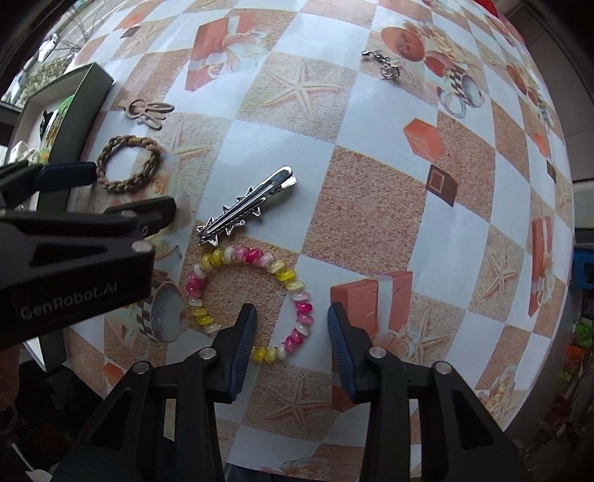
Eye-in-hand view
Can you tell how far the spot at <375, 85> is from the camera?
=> Roughly 4.0 in.
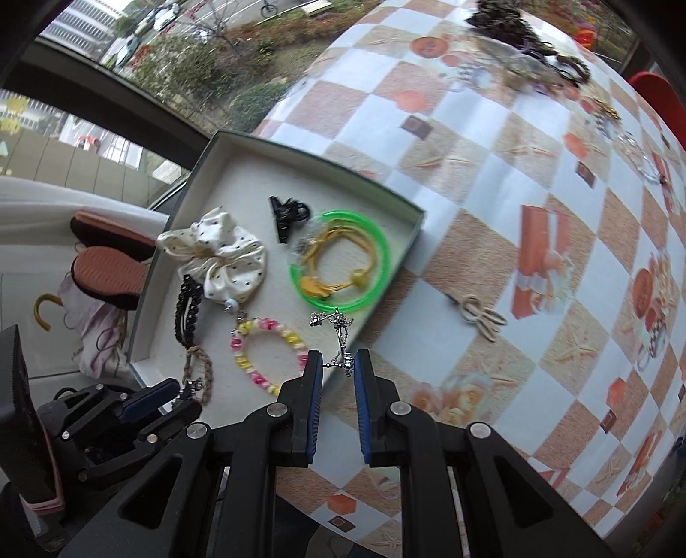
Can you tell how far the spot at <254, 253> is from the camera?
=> Roughly 8.2 in.
